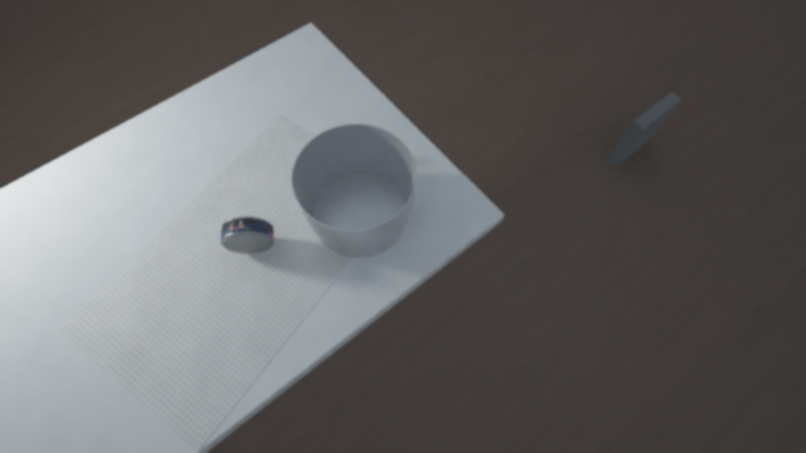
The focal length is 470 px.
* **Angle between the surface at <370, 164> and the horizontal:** 82°
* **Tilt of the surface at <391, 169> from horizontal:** 83°
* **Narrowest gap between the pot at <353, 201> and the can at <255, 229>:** 5.9 cm
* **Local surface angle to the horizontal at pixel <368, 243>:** 85°
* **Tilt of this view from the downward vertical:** 25°
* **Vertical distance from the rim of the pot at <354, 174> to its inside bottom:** 13.4 cm
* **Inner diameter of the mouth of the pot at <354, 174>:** 19.2 cm
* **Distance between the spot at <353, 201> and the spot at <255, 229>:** 18.8 cm
